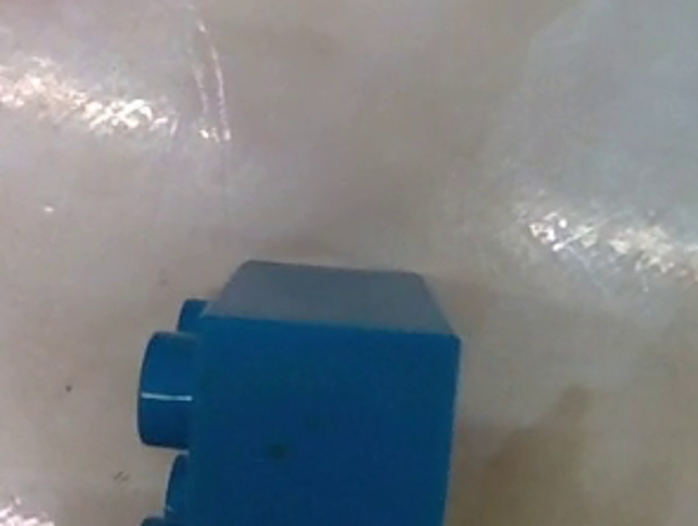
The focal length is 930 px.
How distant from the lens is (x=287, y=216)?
97 mm

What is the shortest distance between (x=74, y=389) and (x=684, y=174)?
6.7 centimetres

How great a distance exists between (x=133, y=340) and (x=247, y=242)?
0.016 metres

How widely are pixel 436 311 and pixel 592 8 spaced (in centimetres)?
3.7

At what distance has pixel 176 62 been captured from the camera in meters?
0.095

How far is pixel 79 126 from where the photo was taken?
0.314ft

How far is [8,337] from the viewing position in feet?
0.324

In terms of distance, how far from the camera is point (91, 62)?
9.5cm

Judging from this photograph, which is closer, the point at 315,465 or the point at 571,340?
the point at 315,465

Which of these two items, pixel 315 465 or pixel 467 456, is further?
pixel 467 456

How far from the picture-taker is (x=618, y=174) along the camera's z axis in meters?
0.097

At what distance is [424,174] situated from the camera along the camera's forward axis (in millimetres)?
97

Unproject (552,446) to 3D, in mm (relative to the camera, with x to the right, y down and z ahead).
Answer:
(21, 19, 100)

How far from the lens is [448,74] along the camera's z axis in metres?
0.095

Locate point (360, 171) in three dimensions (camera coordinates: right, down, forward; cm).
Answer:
(0.1, -0.9, 9.7)

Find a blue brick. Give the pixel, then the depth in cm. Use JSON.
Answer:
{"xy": [296, 512], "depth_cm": 7.4}
